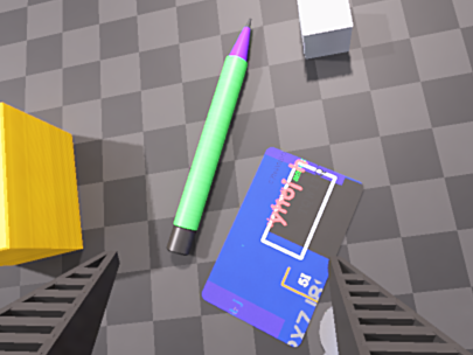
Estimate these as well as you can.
> How far ahead of your fingertips is the cube at pixel [325, 21], counting only the way the gripper faces (metres)?
0.12 m
> Looking at this frame, should the TCP go left to align with the marker at pixel [209, 147]? Return a boolean.
true
> quick check: the cube at pixel [325, 21] left or right of the tool tip
right
> Robot self-check: advance 0.037 m in gripper direction; still short of the marker at pixel [209, 147]? Return a boolean.
true
> I need the distance from the fingertips to the box at pixel [15, 189]. Measure in metres.
0.12 m
> Estimate the left/right move needed to align the gripper with point [43, 263]. Measure in metres.
0.11 m to the left
